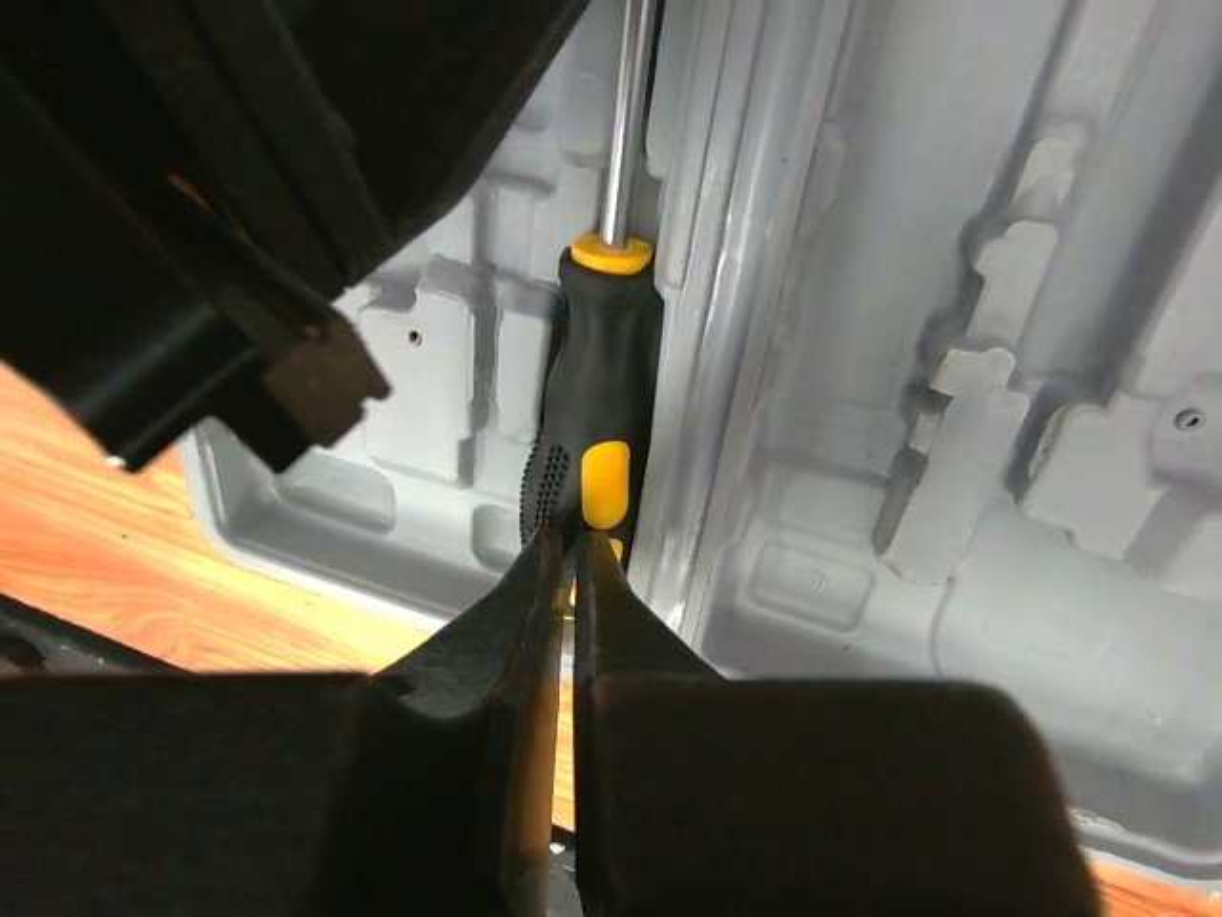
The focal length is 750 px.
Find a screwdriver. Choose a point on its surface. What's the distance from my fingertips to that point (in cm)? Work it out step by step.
Where the fingertips would meet: pixel (573, 551), depth ~ 14.9 cm
Screwdriver: pixel (583, 478), depth ~ 14.5 cm
Ahead = object depth - fingertip depth = 14.5 - 14.9 = -0.4 cm
Right of the fingertips ~ 0.2 cm
Down from the fingertips ~ -1.5 cm
Straight-line distance = sqrt(ahead**2 + right**2 + down**2) = sqrt((-0.4)**2 + 0.2**2 + (-1.5)**2) = 1.6 cm
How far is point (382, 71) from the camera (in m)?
0.076
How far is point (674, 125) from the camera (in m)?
0.122
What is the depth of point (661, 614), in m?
0.163
